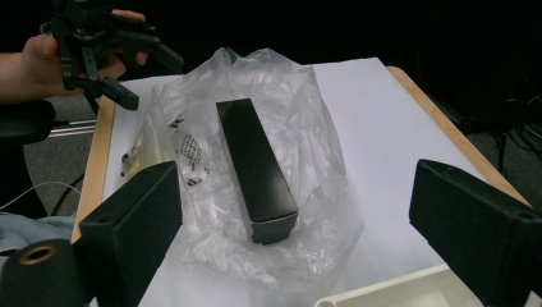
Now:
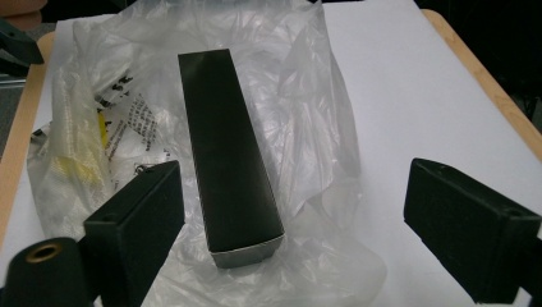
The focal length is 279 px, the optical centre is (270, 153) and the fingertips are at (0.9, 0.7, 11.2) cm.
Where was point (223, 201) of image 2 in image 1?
[257, 193]
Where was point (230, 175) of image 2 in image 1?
[260, 177]
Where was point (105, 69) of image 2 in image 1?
[167, 113]
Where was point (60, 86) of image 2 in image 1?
[149, 121]
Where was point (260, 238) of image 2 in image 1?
[284, 214]
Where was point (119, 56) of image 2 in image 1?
[176, 105]
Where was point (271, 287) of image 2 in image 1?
[291, 249]
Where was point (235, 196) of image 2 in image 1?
[265, 189]
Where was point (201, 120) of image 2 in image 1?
[236, 144]
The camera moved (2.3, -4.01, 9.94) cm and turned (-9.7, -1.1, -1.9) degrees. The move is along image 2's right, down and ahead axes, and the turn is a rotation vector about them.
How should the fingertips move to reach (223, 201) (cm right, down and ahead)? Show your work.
Same point in image 1: (257, 193)
Lens distortion: small
With the camera's turn undone = (257, 193) rotated by (9.7, 1.1, 1.9) degrees = (262, 145)
Disparity in y = 145 - 201 = -56 px
Pixels from centre = 145 - 153 = -8 px
Depth = (focal length * move down - pixels from centre * move ahead) / disparity = (279 * (-4.01) - (-8) * 9.94) / (-56) = (-1118.79 - (-79.52)) / (-56) = -1039.27 / (-56) = 18.6 cm
Right of the camera = (x - centre x) * depth / focal length = (223 - 270) * 18.6 / 279 = -3.1 cm
Down from the camera = (y - centre y) * depth / focal length = (201 - 153) * 18.6 / 279 = 3.2 cm
From the fingertips = (right, down, depth) - fingertips = (-3.1, 3.2, 18.6) - (0.9, 0.7, 11.2) = (-4.0, 2.5, 7.4) cm
Would the fingertips close on that exact spot? no
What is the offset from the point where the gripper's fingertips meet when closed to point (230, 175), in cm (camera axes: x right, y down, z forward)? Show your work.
Same point in image 1: (260, 177)
Lens distortion: small
With the camera's turn undone = (260, 177) rotated by (9.7, 1.1, 1.9) degrees = (265, 129)
Disparity in y = 129 - 175 = -46 px
Pixels from centre = 129 - 153 = -24 px
Depth = (focal length * move down - pixels from centre * move ahead) / disparity = (279 * (-4.01) - (-24) * 9.94) / (-46) = (-1118.79 - (-238.56)) / (-46) = -880.23 / (-46) = 19.1 cm
Right of the camera = (x - centre x) * depth / focal length = (230 - 270) * 19.1 / 279 = -2.7 cm
Down from the camera = (y - centre y) * depth / focal length = (175 - 153) * 19.1 / 279 = 1.5 cm
From the fingertips = (right, down, depth) - fingertips = (-2.7, 1.5, 19.1) - (0.9, 0.7, 11.2) = (-3.6, 0.8, 7.9) cm
Would the fingertips close on that exact spot? no
